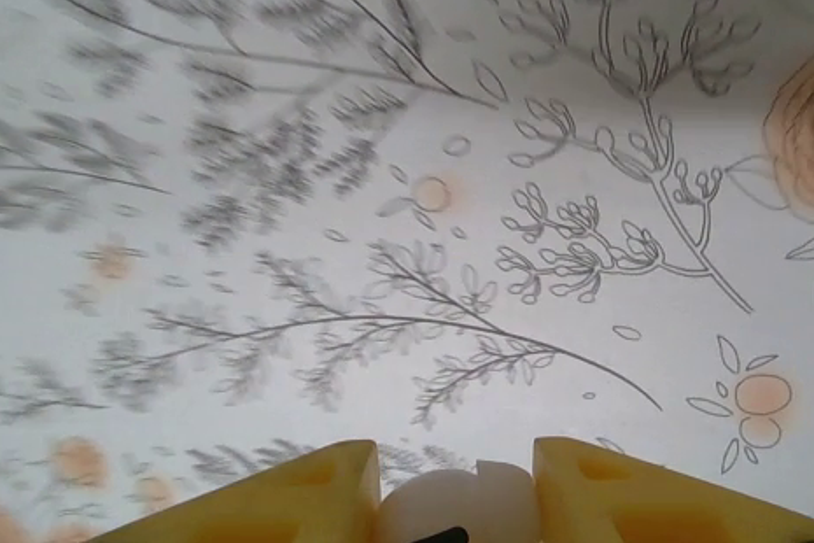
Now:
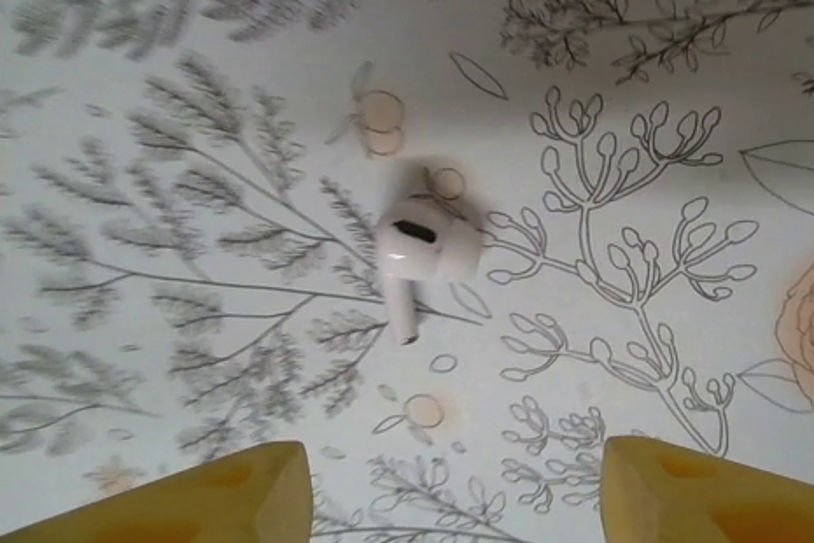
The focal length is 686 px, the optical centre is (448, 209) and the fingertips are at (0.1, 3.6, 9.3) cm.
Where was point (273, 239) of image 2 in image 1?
[313, 13]
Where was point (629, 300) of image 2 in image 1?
[636, 91]
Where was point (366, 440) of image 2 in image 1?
[370, 223]
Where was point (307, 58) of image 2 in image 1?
out of view
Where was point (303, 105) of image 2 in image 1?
out of view
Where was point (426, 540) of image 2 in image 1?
[413, 330]
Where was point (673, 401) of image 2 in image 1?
[664, 193]
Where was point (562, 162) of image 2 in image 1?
out of view
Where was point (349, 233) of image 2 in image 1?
[386, 10]
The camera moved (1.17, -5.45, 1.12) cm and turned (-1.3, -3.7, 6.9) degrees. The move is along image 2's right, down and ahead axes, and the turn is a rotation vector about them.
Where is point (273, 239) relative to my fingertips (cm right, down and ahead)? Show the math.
Match in image 1: (313, 13)
Lens distortion: small
With the camera's turn undone = (313, 13) rotated by (1.3, 3.7, -6.9) degrees = (334, 13)
Parallax in y = 13 − 239 = -226 px
Pixels from centre = 13 − 209 = -196 px
Depth = (focal length × move down − pixels from centre × move ahead) / parallax = (686 × (-5.45) − (-196) × 1.12) / (-226) = (-3738.7 − (-219.52)) / (-226) = -3519.18 / (-226) = 15.6 cm
Right of the camera = (x − centre x) × depth / focal length = (273 − 448) × 15.6 / 686 = -4.0 cm
Down from the camera = (y − centre y) × depth / focal length = (239 − 209) × 15.6 / 686 = 0.7 cm
From the fingertips = (right, down, depth) − fingertips = (-4.0, 0.7, 15.6) − (0.1, 3.6, 9.3) = (-4.1, -2.9, 6.3) cm
Would the fingertips close on that exact spot? no
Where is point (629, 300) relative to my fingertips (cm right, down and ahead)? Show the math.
Match in image 1: (636, 91)
Lens distortion: small
With the camera's turn undone = (636, 91) rotated by (1.3, 3.7, -6.9) degrees = (668, 47)
Parallax in y = 47 − 300 = -253 px
Pixels from centre = 47 − 209 = -162 px
Depth = (focal length × move down − pixels from centre × move ahead) / parallax = (686 × (-5.45) − (-162) × 1.12) / (-253) = (-3738.7 − (-181.44)) / (-253) = -3557.26 / (-253) = 14.1 cm
Right of the camera = (x − centre x) × depth / focal length = (629 − 448) × 14.1 / 686 = 3.7 cm
Down from the camera = (y − centre y) × depth / focal length = (300 − 209) × 14.1 / 686 = 1.9 cm
From the fingertips = (right, down, depth) − fingertips = (3.7, 1.9, 14.1) − (0.1, 3.6, 9.3) = (3.6, -1.7, 4.8) cm
Would the fingertips close on that exact spot? no
